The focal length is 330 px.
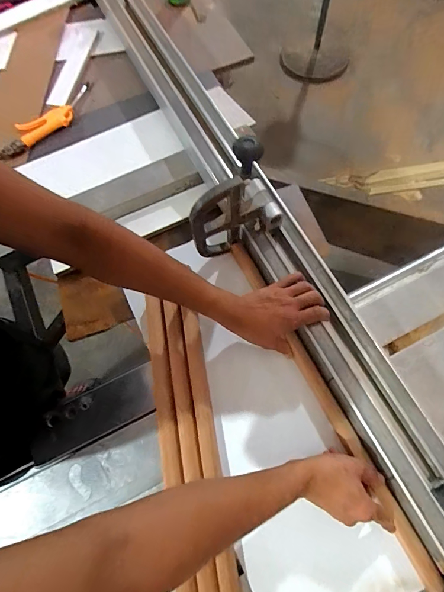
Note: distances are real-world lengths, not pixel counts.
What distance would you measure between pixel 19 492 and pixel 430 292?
0.739 meters

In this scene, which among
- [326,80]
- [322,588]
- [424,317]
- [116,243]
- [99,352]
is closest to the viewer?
[116,243]

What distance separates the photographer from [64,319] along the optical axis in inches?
24.52

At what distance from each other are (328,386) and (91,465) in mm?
376

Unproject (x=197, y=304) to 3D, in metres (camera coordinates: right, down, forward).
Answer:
(-0.034, 0.012, 0.454)

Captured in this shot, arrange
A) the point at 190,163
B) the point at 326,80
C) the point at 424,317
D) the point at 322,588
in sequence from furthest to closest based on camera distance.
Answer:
the point at 326,80 → the point at 190,163 → the point at 424,317 → the point at 322,588

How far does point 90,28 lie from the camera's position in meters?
0.881

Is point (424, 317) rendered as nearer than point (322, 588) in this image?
No

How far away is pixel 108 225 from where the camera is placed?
39.1 cm

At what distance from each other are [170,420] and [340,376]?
0.261 metres

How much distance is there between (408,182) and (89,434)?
174.8 centimetres

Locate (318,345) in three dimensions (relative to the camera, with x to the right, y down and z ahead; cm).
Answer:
(14.6, 7.5, 50.2)

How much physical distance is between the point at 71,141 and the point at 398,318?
775mm

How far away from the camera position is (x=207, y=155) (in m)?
0.628

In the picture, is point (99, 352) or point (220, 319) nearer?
point (220, 319)

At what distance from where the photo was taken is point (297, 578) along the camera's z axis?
443mm

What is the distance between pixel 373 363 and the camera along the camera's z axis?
1.578 ft

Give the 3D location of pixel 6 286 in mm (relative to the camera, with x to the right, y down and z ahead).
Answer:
(-420, -19, 649)

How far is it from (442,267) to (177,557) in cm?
61.6

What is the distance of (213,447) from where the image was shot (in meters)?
0.489

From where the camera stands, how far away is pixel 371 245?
51.31 inches

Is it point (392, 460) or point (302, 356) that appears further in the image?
point (302, 356)

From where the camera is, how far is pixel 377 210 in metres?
1.172
